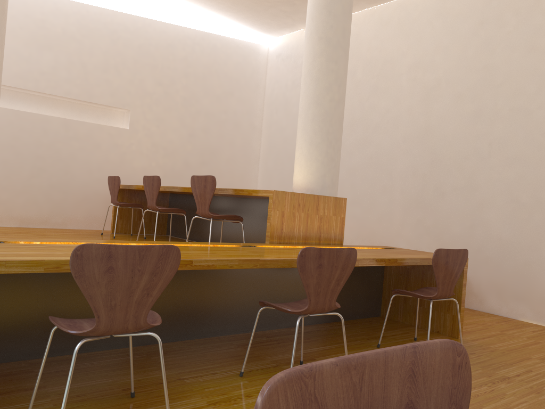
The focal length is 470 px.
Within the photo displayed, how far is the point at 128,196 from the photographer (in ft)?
19.4

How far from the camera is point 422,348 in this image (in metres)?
0.63

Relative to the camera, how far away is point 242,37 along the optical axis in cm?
762

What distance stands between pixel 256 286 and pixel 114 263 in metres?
1.74

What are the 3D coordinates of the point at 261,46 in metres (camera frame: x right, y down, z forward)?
(-0.18, -2.58, 7.70)

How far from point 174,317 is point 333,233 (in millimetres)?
1472

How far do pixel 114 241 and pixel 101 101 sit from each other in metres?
4.14

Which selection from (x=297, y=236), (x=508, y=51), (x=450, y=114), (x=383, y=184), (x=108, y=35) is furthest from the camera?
(x=108, y=35)

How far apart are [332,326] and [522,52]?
3.24m

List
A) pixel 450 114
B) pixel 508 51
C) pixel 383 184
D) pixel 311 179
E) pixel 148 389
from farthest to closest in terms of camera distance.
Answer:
pixel 383 184 → pixel 450 114 → pixel 508 51 → pixel 311 179 → pixel 148 389

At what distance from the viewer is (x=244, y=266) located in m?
2.26

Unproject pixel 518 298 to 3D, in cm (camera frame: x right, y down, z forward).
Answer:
(230, 88, 443)

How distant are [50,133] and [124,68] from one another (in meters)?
1.31

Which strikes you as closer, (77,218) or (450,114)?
(450,114)

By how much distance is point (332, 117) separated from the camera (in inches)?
168

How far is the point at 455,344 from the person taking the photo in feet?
2.20

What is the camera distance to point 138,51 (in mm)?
6435

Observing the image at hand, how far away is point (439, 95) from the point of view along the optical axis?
523 cm

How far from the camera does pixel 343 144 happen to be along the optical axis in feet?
20.7

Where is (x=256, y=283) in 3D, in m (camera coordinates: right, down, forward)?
(-0.11, 0.54, 3.22)

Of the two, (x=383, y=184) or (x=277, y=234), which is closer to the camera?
(x=277, y=234)

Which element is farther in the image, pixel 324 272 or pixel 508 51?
pixel 508 51

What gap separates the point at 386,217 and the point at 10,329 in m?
4.32
